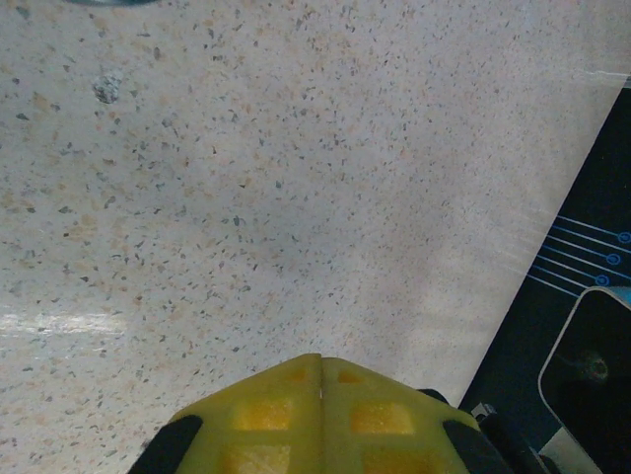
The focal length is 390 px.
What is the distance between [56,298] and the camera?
5.18 inches

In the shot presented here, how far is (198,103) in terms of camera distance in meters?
0.14

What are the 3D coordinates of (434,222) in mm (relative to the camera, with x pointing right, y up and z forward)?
(96, 11, 310)

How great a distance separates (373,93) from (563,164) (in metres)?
0.45

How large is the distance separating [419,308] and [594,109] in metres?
0.41

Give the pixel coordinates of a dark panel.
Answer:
(601, 327)

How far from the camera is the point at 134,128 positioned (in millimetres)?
128

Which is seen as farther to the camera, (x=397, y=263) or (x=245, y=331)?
(x=397, y=263)

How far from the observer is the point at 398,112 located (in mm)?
224

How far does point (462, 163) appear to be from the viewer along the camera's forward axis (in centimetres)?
30.7

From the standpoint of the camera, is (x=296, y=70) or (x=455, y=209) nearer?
(x=296, y=70)

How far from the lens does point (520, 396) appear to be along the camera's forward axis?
615 millimetres

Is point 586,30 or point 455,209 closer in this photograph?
point 455,209

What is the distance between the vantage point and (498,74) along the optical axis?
0.959 feet

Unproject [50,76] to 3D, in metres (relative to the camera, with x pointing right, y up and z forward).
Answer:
(-0.075, 0.045, 0.108)

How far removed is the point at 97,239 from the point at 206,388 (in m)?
0.10

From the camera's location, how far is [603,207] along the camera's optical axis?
0.60 metres

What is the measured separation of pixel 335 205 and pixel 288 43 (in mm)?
89
